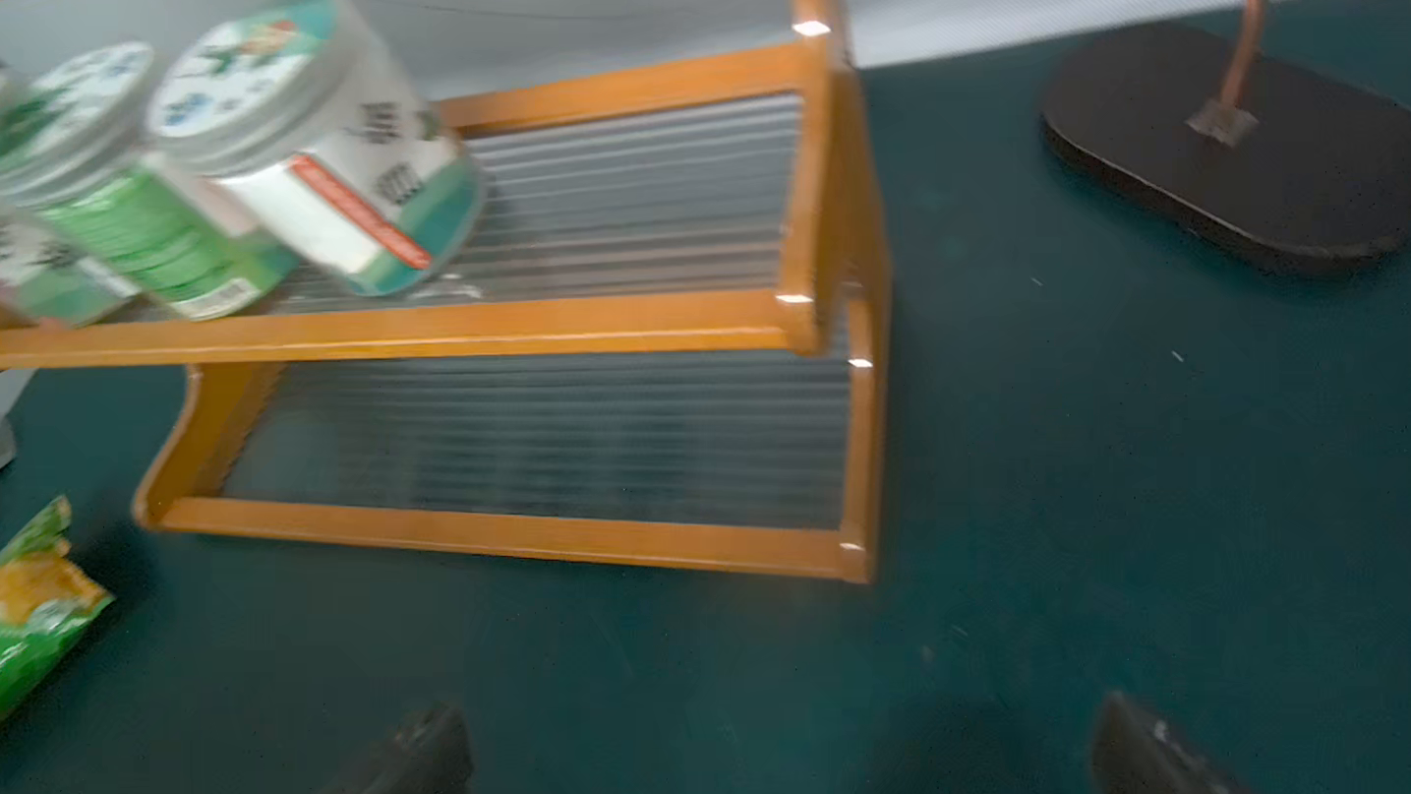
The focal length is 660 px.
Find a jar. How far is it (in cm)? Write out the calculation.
Location: (284, 108)
Endpoints: (265, 224), (392, 56)
Span in the image = sqrt((392 - 265)**2 + (224 - 56)**2) = 211 px
Actual span ~ 7.7 cm
Distance = focal length * actual span / span in the image = 660 * 7.7 / 211 = 24.1 cm
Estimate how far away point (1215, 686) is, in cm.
28.4
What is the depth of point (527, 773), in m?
0.334
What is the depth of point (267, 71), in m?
0.234
